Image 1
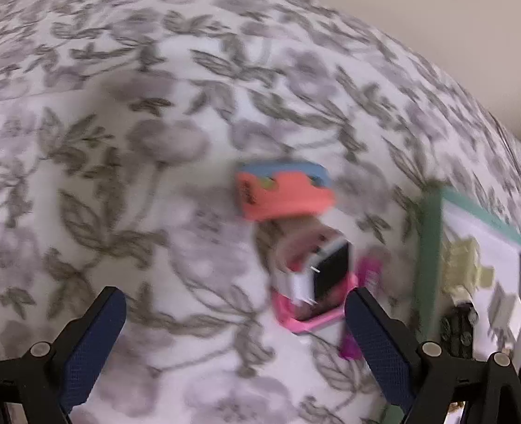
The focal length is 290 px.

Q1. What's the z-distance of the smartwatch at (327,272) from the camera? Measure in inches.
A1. 6.4

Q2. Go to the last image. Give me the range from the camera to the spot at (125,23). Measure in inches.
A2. 10.0

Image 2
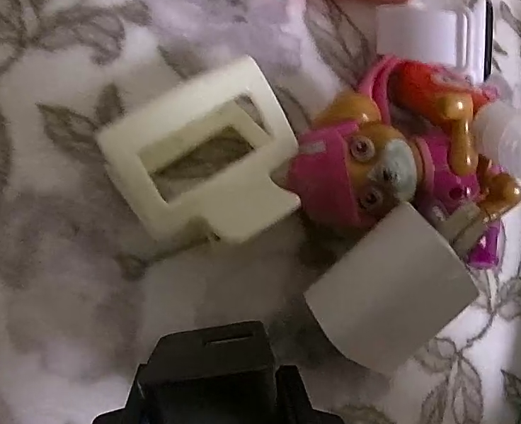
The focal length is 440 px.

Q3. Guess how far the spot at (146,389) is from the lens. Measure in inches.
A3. 3.2

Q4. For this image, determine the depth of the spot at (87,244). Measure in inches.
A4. 5.1

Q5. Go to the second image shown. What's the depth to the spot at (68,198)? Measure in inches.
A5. 5.1

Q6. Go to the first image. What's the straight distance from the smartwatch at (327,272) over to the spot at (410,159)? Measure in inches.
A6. 7.0

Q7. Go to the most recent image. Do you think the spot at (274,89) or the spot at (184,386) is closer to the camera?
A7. spot at (184,386)

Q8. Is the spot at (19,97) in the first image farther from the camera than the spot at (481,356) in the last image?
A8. Yes.

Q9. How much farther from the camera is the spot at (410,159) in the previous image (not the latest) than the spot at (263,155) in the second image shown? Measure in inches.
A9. 5.4

